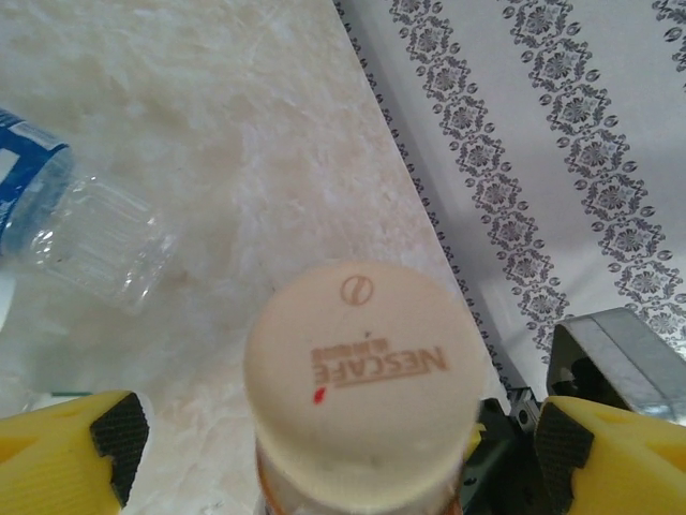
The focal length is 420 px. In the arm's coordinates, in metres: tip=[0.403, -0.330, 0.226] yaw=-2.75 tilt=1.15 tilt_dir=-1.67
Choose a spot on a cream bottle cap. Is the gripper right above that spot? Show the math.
Cream bottle cap: pixel (368, 362)
Where the gripper would land: (55, 447)
Gap right in the image ≈ -0.020 m (as if seen from straight overhead; perspective puts the point's pixel right of the landing spot)
Gap up in the image ≈ 0.004 m
Image right, in the arm's axes = (cos(yaw), sin(yaw)) = (cos(-2.75), sin(-2.75)) = (-0.924, -0.382)
Image up, in the arm's axes = (-sin(yaw), cos(yaw)) = (0.382, -0.924)
Move = gap right × image right + gap up × image up = -0.020 × (-0.924, -0.382) + 0.004 × (0.382, -0.924) = (0.020, 0.004) m
Goal = tip + move = (0.403, -0.330) + (0.020, 0.004) = (0.423, -0.326) m
Length of the move = √(0.020² + 0.004²) = 0.02040 m
Lined up (within 0.02 m)? 0.02040 ≥ 0.02, so no
